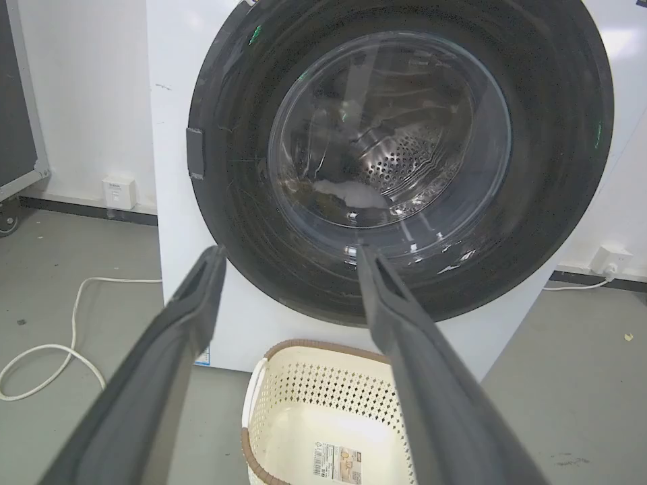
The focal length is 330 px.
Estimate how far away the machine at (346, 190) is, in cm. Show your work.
Real span ≈ 55.9 cm
Endpoints: (157, 190), (598, 190)
Span in pixels = 598 - 157 = 441 px
Distance = focal length · real span / span in pixels = 330 · 55.9 / 441 = 41.8 cm
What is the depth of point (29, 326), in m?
0.728
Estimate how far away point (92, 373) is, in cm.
64.7
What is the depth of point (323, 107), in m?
0.429
